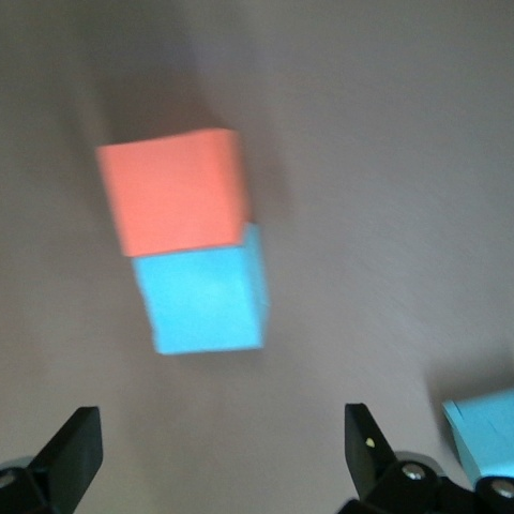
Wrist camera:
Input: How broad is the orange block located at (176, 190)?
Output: 0.079 m.
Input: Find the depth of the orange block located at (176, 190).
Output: 0.212 m.
